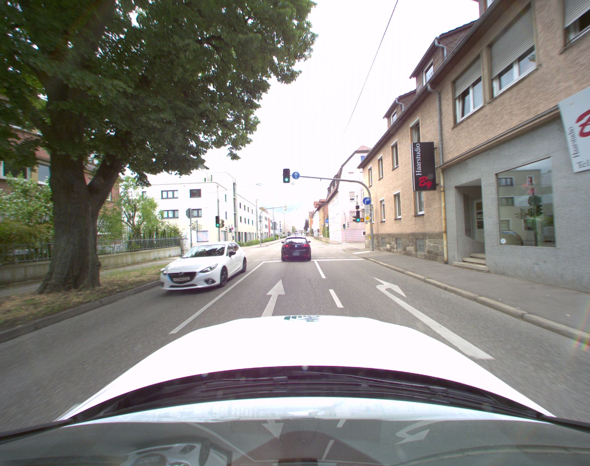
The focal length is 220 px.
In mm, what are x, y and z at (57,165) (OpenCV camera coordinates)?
(-6283, -1696, 5746)

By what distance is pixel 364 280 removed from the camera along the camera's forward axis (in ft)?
23.4

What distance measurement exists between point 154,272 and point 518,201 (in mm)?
12535

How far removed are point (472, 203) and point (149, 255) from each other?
60.4ft

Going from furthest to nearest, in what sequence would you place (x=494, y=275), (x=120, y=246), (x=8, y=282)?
1. (x=120, y=246)
2. (x=8, y=282)
3. (x=494, y=275)

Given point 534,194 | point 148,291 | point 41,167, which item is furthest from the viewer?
point 148,291

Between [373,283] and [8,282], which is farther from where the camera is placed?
[8,282]

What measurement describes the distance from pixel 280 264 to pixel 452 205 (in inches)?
309

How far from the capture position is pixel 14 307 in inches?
180

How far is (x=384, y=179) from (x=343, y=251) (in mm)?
6869

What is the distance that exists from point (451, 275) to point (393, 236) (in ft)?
23.4

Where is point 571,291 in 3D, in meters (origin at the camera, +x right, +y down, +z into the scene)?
(5.68, 1.23, 4.60)

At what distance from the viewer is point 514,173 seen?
6875 mm

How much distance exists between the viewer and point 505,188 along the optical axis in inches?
268

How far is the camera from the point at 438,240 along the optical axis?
30.4ft

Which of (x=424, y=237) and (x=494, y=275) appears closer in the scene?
(x=494, y=275)

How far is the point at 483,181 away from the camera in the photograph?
6.86m

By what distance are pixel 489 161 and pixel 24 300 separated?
12.6 meters

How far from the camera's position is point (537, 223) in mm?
5591

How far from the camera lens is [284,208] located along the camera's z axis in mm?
33250

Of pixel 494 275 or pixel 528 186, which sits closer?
pixel 528 186

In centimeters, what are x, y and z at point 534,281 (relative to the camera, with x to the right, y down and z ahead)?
(581, 122, 545)

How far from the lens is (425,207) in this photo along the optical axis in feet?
33.2
